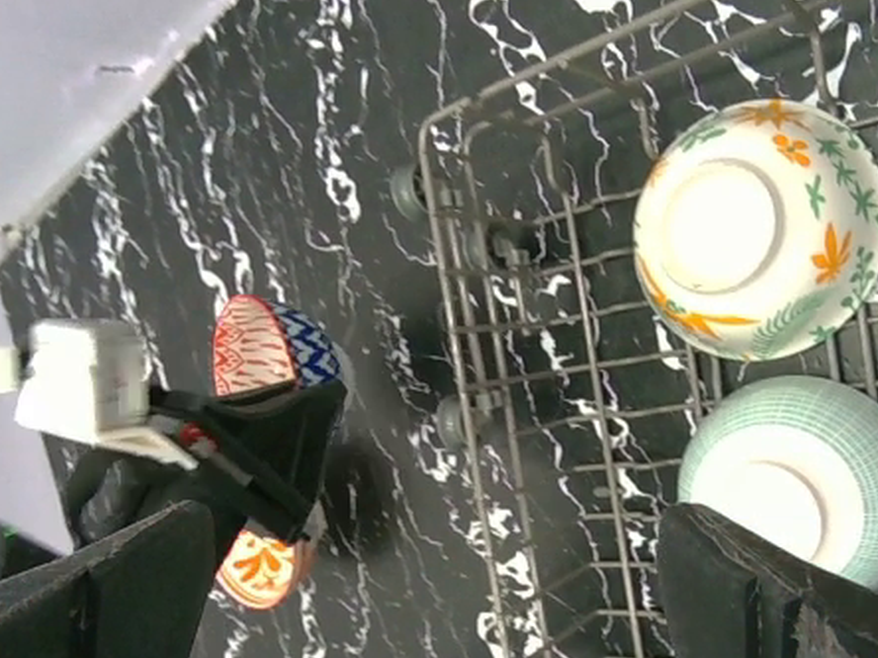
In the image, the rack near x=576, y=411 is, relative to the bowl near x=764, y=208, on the left.
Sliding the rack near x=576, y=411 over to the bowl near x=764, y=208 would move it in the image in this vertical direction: up.
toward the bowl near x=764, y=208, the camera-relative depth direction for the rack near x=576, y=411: closer
